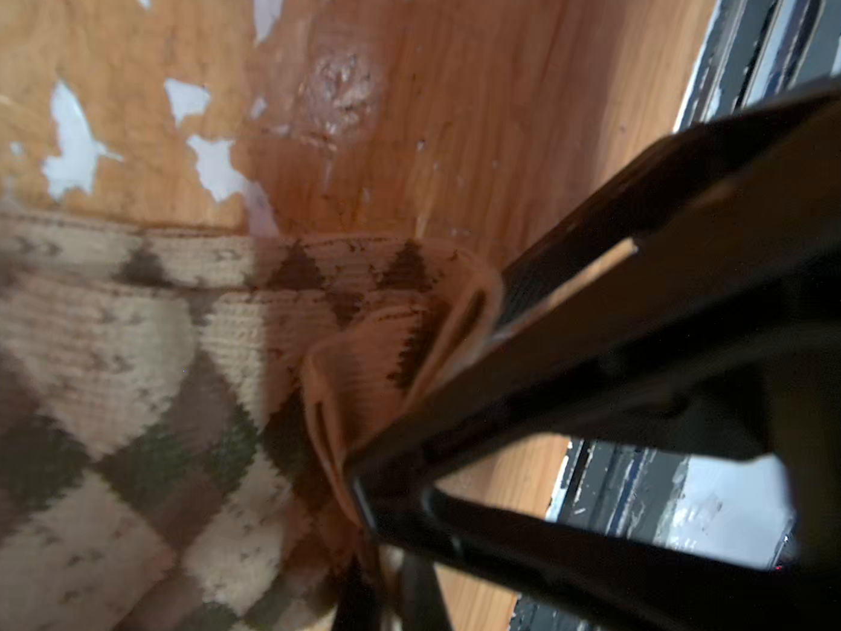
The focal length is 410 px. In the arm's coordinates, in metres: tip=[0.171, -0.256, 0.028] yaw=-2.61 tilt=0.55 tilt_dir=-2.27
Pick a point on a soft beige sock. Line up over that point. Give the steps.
Soft beige sock: at (47, 375)
Spot straight below the gripper: (352, 507)
Offset right in the picture ≈ -0.055 m
Offset up in the picture ≈ 0.049 m
Picture right, in the arm's axes = (cos(yaw), sin(yaw)) = (cos(-2.61), sin(-2.61)) = (-0.862, -0.507)
Picture up, in the arm's axes = (-sin(yaw), cos(yaw)) = (0.507, -0.862)
Move = offset right · picture right + offset up · picture up = -0.055 · (-0.862, -0.507) + 0.049 · (0.507, -0.862) = (0.072, -0.014) m
Target = tip + move = (0.171, -0.256) + (0.072, -0.014) = (0.243, -0.270) m
Length of the move = √(0.072² + (-0.014)²) = 0.073 m
Lined up to begin with (within 0.02 m)? 0.073 ≥ 0.02, so no
